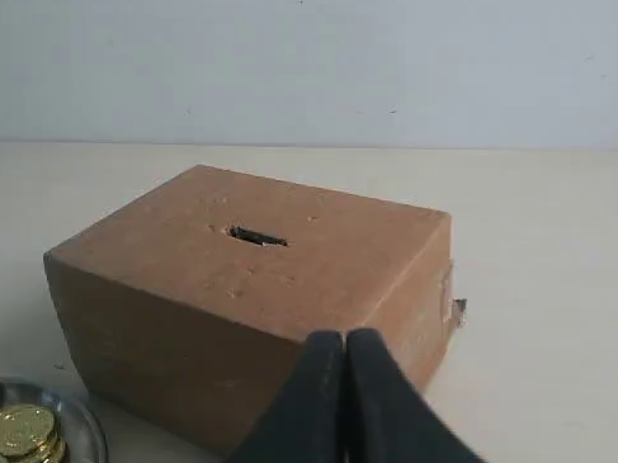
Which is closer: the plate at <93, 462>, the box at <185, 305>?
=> The box is in front.
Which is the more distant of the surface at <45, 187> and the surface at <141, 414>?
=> My answer is the surface at <45, 187>.
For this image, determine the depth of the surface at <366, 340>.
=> The camera is 4.4 inches from the surface at <366, 340>.
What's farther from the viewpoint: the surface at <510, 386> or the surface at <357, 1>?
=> the surface at <357, 1>
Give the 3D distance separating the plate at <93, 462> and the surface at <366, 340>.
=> 12.1 inches
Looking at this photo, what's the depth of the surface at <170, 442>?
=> About 14.6 inches from the camera.
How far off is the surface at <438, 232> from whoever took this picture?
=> The surface at <438, 232> sits about 13.4 inches away.
